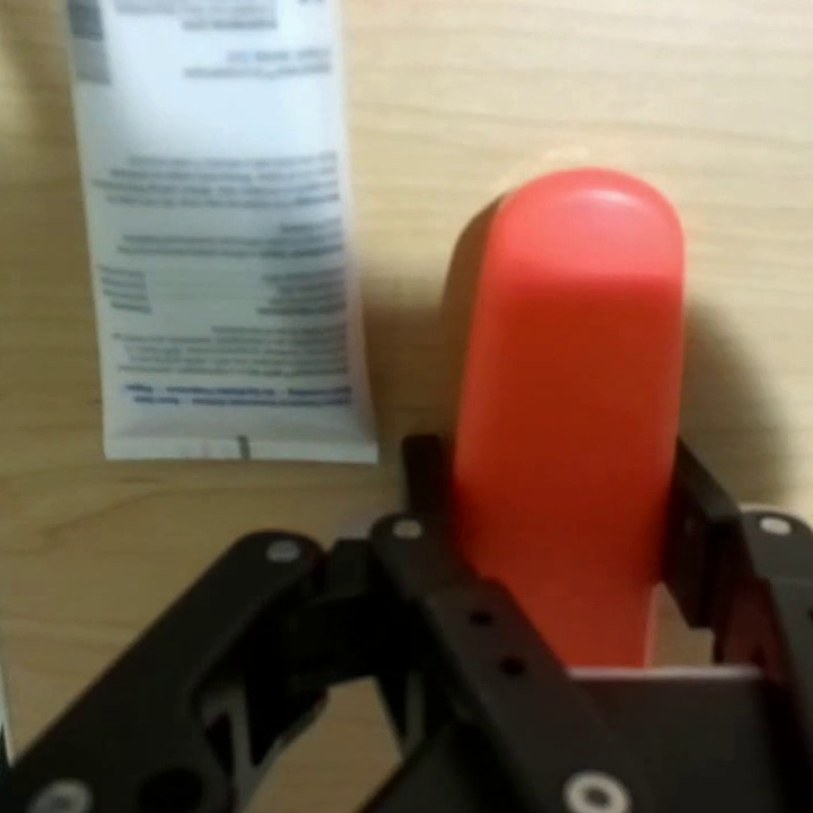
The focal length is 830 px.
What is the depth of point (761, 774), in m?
0.082
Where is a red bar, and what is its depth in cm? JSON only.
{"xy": [577, 373], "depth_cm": 14.4}
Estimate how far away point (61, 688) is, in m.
0.190
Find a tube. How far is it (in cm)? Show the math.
Position in the image: (223, 248)
Edge pixels: (88, 244), (351, 221)
Size in pixels = sqrt((351 - 88)^2 + (244 - 221)^2) = 264 px
True size ≈ 4.3 cm
Distance = focal length * true size / size in pixels = 830 * 4.3 / 264 = 13.5 cm
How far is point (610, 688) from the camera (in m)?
0.094
